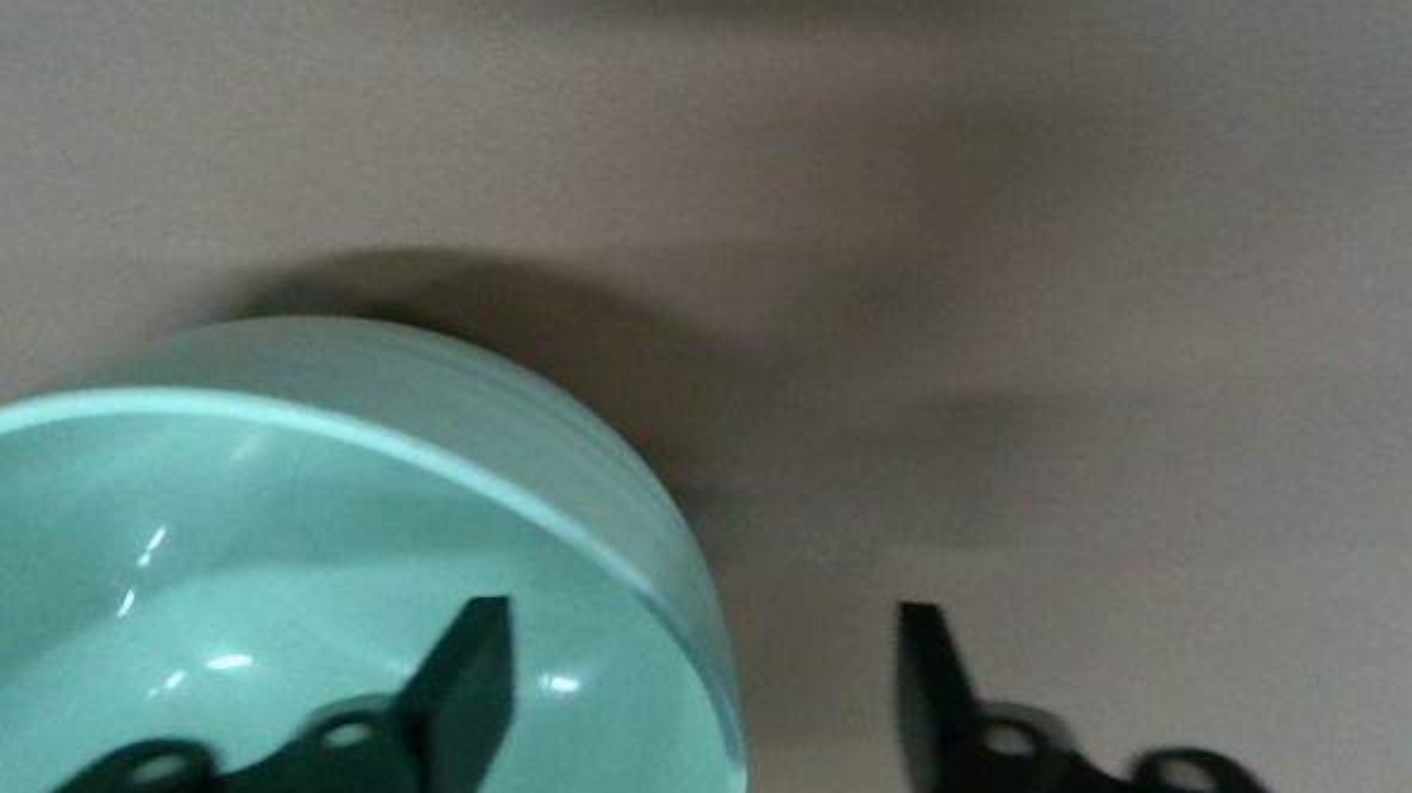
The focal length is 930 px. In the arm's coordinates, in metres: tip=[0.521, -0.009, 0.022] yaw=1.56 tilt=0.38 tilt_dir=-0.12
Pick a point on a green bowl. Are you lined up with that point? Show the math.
Green bowl: pixel (256, 512)
Spot straight below the gripper: (709, 643)
Error right in the image ≈ -0.087 m
Error up in the image ≈ 0.014 m
Image right, in the arm's axes = (cos(yaw), sin(yaw)) = (cos(1.56), sin(1.56)) = (0.011, 1.000)
Image up, in the arm's axes = (-sin(yaw), cos(yaw)) = (-1.000, 0.011)
Move = error right × image right + error up × image up = -0.087 × (0.011, 1.000) + 0.014 × (-1.000, 0.011) = (-0.015, -0.087) m
New position = tip + move = (0.521, -0.009) + (-0.015, -0.087) = (0.506, -0.096) m
Distance to move = √((-0.015)² + (-0.087)²) = 0.088 m
Lined up (within 0.02 m)? 0.088 ≥ 0.02, so no
